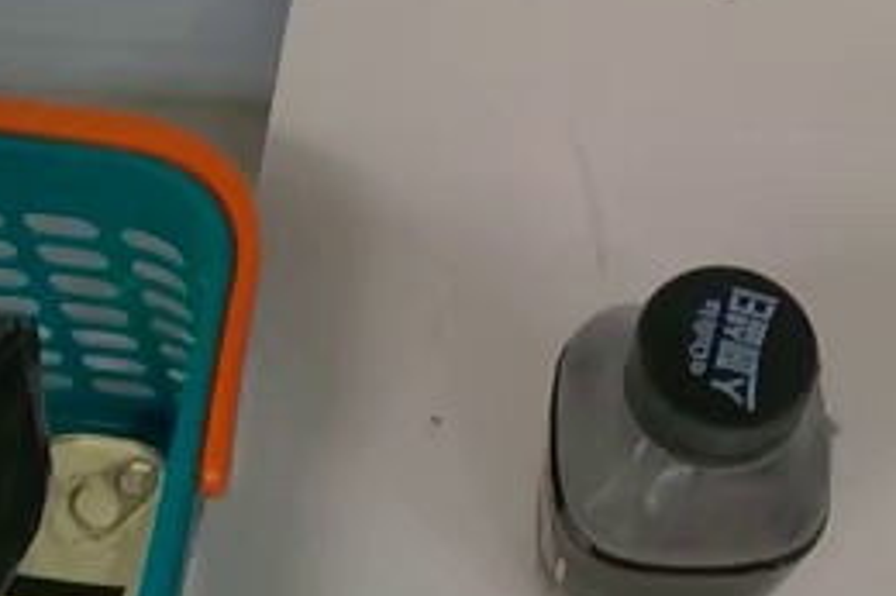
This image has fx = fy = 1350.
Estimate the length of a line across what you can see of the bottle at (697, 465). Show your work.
Physical size ≈ 6.2 cm
Edge pixels: (549, 465), (828, 465)
Size in pixels = 828 − 549 = 279 px
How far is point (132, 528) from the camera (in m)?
0.499
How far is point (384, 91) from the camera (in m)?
0.504
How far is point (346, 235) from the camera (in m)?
0.471
